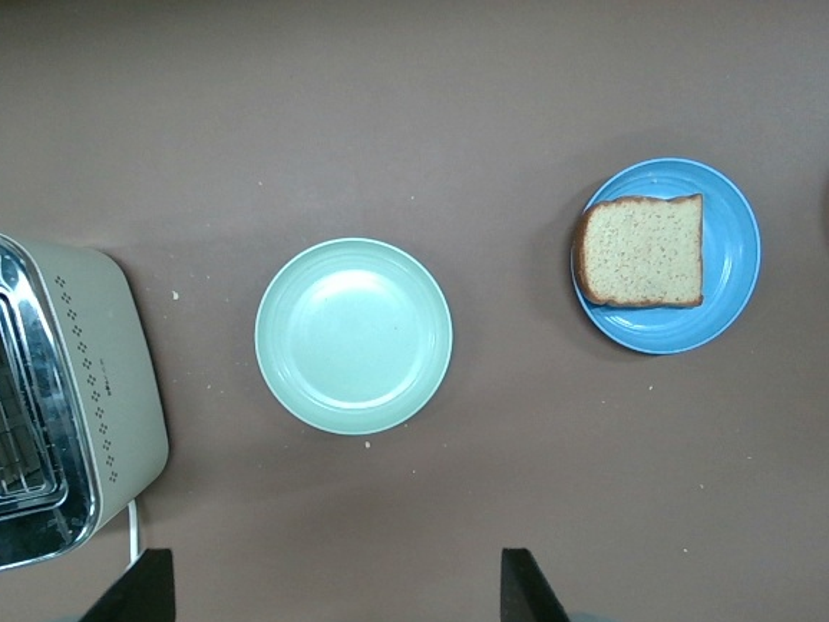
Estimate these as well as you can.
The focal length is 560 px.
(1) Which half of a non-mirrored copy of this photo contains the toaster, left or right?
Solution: Left.
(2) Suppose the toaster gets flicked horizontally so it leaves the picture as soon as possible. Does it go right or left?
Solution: Left.
